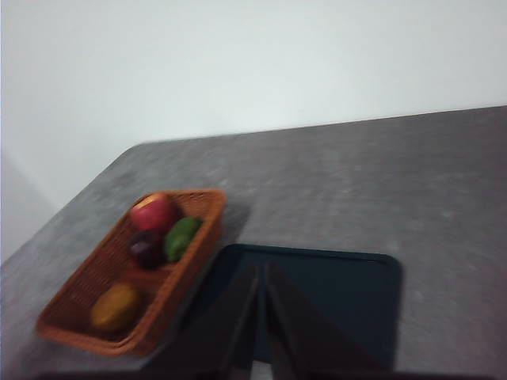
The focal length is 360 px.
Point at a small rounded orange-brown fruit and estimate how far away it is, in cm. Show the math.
Position in the image: (116, 307)
Edge pixels: (102, 294), (131, 323)
Size in the image = √((131 − 102)² + (323 − 294)²) = 41 px
Actual size ≈ 5.7 cm
Distance = focal length × actual size ÷ size in the image = 360 × 5.7 ÷ 41 = 50.0 cm
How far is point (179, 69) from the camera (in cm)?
84.0
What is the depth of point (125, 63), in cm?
88.3
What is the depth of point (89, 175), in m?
1.258
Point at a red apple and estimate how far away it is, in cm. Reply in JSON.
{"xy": [154, 212], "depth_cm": 59.3}
